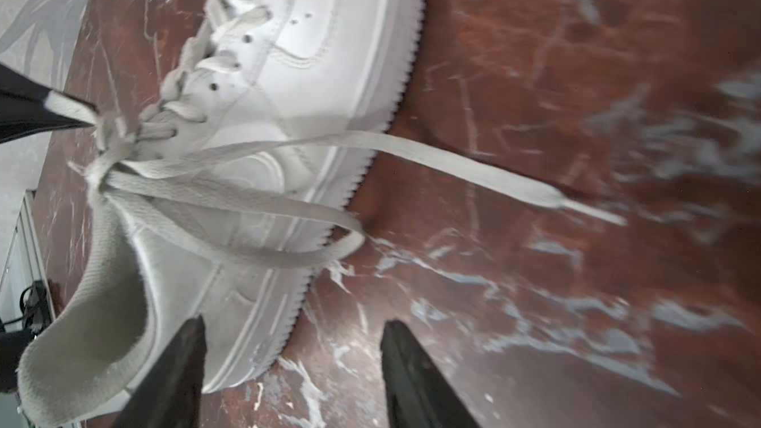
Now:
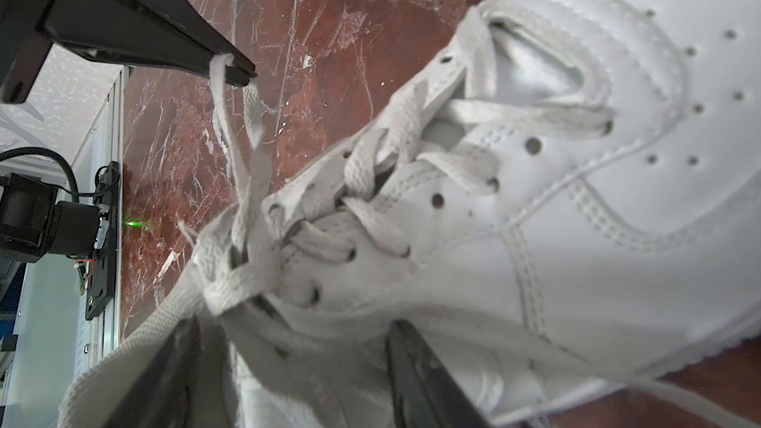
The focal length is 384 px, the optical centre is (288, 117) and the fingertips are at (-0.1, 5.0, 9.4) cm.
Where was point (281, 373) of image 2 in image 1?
[152, 211]
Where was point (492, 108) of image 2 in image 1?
[222, 28]
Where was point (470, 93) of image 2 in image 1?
[215, 28]
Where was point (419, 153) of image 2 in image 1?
[196, 65]
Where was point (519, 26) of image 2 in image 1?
out of view
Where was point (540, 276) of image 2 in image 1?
[275, 103]
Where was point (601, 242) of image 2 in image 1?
[294, 71]
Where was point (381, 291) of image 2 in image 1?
[197, 144]
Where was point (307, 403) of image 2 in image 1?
[171, 221]
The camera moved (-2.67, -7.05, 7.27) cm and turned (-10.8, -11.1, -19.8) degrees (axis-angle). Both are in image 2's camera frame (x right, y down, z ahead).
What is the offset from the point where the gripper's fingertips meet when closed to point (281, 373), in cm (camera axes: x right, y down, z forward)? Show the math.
In image 1: (152, 211)
Lens distortion: small
Corrected for the turn = (152, 211) rotated by (10.8, 11.1, 19.8) degrees = (222, 100)
Shift in y = 100 - 373 = -273 px
Pixels from centre = 100 - 117 = -17 px
Depth = (focal length * move down - pixels from centre * move ahead) / shift = (384 * (-7.05) - (-17) * 7.27) / (-273) = (-2707.2 - (-123.59)) / (-273) = -2583.61 / (-273) = 9.5 cm
Right of the camera: about -0.2 cm
Down from the camera: about 5.9 cm
Offset = (right, down, depth) - fingertips = (-0.2, 5.9, 9.5) - (-0.1, 5.0, 9.4) = (-0.1, 0.9, 0.1) cm
Between the fingers? yes
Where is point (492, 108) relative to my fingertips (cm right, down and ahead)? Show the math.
In image 1: (222, 28)
Lens distortion: small
Corrected for the turn = (222, 28) rotated by (10.8, 11.1, 19.8) degrees = (343, -56)
Shift in y = -56 - 108 = -164 px
Pixels from centre = -56 - 117 = -173 px
Depth = (focal length * move down - pixels from centre * move ahead) / shift = (384 * (-7.05) - (-173) * 7.27) / (-164) = (-2707.2 - (-1257.71)) / (-164) = -1449.49 / (-164) = 8.8 cm
Right of the camera = (x - centre x) * depth / focal length = (492 - 288) * 8.8 / 384 = 4.7 cm
Down from the camera = (y - centre y) * depth / focal length = (108 - 117) * 8.8 / 384 = -0.2 cm
Offset = (right, down, depth) - fingertips = (4.7, -0.2, 8.8) - (-0.1, 5.0, 9.4) = (4.8, -5.2, -0.6) cm
Between the fingers? no
